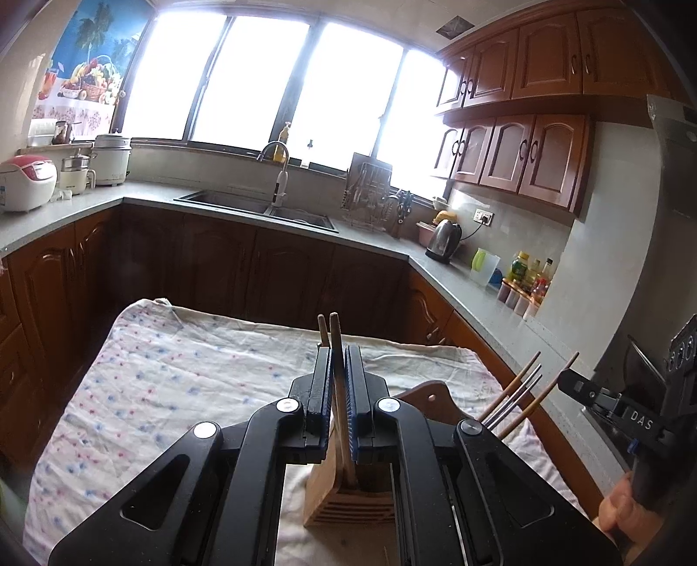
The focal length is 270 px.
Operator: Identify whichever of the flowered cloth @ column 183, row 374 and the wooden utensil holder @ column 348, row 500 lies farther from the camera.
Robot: The flowered cloth
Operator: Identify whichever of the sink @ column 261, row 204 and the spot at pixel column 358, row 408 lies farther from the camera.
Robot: The sink @ column 261, row 204
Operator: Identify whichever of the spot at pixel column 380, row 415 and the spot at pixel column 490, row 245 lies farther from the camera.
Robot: The spot at pixel column 490, row 245
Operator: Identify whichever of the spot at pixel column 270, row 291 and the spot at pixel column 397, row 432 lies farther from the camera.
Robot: The spot at pixel column 270, row 291
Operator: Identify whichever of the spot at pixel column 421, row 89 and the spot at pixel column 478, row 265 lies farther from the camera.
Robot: The spot at pixel column 421, row 89
